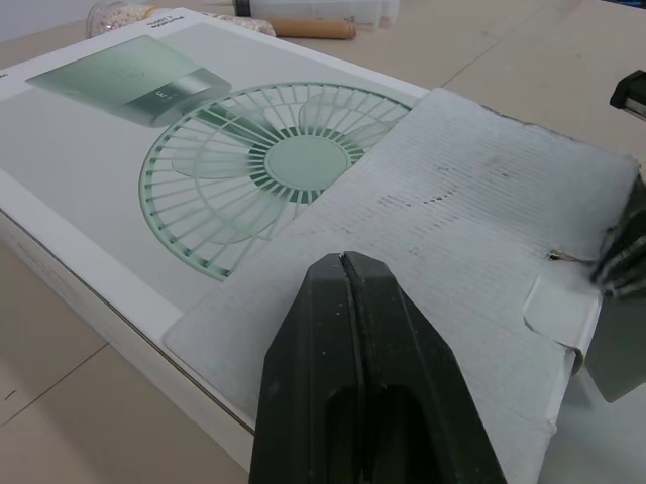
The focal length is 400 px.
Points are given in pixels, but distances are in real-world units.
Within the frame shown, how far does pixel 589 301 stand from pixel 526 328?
0.022 m

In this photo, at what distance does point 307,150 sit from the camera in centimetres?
14.1

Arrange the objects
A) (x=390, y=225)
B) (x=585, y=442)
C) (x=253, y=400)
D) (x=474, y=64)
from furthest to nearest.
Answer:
1. (x=474, y=64)
2. (x=585, y=442)
3. (x=390, y=225)
4. (x=253, y=400)

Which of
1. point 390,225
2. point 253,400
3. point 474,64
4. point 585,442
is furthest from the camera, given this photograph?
point 474,64

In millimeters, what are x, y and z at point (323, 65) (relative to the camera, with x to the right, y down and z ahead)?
(0, -84, 190)

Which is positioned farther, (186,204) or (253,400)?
(186,204)

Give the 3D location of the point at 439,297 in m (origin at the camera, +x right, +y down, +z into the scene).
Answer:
(0.030, 0.015, 0.101)

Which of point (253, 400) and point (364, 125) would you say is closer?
point (253, 400)

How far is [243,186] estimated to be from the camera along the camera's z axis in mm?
127

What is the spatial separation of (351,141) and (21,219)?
0.358 feet

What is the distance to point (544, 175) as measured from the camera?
0.135m

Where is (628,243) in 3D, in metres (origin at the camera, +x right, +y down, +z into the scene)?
(0.088, 0.001, 0.113)

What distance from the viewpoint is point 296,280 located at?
10.1cm

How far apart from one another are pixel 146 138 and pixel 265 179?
5.2cm

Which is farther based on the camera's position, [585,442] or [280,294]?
[585,442]

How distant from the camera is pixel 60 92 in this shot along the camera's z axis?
6.56 inches

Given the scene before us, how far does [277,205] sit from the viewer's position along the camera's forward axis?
0.399ft

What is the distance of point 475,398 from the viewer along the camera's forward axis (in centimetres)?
8.4

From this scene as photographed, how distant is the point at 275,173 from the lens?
0.433ft

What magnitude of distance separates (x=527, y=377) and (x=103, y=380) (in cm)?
16.6

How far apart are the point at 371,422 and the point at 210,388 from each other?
0.126ft

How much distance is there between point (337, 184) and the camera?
12.8cm

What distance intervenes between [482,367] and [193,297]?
71 millimetres
